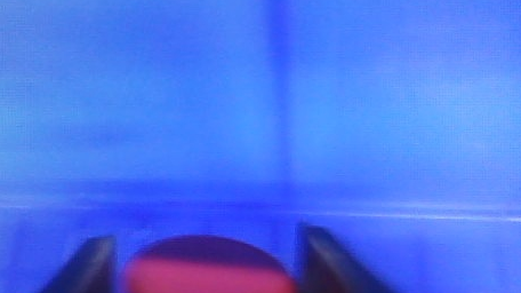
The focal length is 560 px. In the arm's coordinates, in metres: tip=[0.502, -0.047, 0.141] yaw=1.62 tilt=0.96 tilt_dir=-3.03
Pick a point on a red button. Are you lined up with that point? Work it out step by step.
Red button: pixel (210, 288)
Where the gripper would land, going straight down: (209, 275)
Offset right in the picture ≈ 0.001 m
Offset up in the picture ≈ -0.007 m
Picture right, in the arm's axes = (cos(yaw), sin(yaw)) = (cos(1.62), sin(1.62)) = (-0.049, 0.999)
Picture up, in the arm's axes = (-sin(yaw), cos(yaw)) = (-0.999, -0.049)
Move = offset right × picture right + offset up × picture up = 0.001 × (-0.049, 0.999) + (-0.007) × (-0.999, -0.049) = (0.007, 0.001) m
New position = tip + move = (0.502, -0.047) + (0.007, 0.001) = (0.509, -0.046) m
Distance to move = √(0.007² + 0.001²) = 0.007 m
Lined up (within 0.02 m)? 0.007 < 0.02, so yes
